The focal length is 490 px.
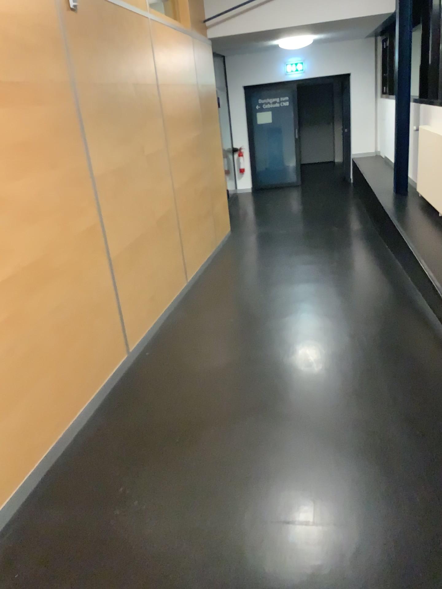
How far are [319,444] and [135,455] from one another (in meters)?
0.83

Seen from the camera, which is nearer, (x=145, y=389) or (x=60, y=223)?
(x=60, y=223)

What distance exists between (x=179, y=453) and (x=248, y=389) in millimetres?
657

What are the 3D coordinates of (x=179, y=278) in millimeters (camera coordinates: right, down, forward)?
(-376, -90, 4598)

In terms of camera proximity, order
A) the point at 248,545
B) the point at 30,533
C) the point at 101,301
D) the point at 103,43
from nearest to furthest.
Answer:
1. the point at 248,545
2. the point at 30,533
3. the point at 101,301
4. the point at 103,43

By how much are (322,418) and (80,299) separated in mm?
1365

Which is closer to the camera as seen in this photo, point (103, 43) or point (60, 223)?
point (60, 223)

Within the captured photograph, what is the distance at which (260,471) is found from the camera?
2053 mm

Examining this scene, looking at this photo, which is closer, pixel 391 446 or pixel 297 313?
pixel 391 446

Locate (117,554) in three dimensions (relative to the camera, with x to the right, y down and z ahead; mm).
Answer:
(-355, 922, 1706)

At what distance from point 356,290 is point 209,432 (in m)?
2.31

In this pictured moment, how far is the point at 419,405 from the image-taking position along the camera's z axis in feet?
7.95

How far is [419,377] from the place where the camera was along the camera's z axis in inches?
106

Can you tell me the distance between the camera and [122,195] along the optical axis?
3227 millimetres

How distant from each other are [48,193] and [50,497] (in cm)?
133

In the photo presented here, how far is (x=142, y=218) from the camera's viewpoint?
3611 mm

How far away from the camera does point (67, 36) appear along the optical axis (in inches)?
99.6

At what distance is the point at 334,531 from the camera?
1709 millimetres

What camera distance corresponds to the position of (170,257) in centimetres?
429

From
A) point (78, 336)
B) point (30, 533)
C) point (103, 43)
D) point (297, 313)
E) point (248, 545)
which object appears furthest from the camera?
point (297, 313)

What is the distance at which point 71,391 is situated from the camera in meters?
2.46

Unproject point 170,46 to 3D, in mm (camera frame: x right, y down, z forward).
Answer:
(-464, -2266, 4617)

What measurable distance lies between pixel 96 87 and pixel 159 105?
1.26m
